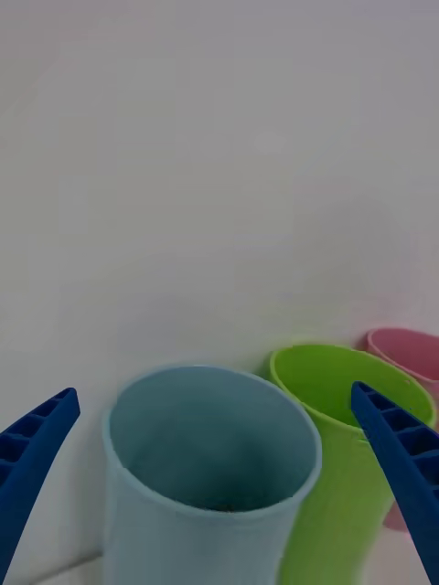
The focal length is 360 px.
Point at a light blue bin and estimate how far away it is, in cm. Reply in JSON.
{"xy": [191, 473], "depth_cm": 37.1}
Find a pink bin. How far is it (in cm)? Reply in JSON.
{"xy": [420, 356], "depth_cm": 51.4}
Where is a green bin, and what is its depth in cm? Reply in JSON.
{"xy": [336, 528], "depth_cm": 33.6}
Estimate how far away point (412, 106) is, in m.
0.379
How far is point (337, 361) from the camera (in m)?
0.432
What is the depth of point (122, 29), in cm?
22.3
